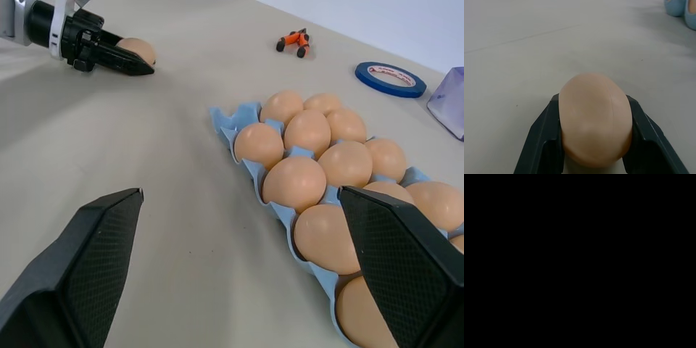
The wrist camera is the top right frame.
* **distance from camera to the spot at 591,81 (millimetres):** 71
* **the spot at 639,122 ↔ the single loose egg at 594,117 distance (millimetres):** 20
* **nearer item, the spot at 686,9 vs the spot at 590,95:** spot at 590,95
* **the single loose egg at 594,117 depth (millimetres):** 61
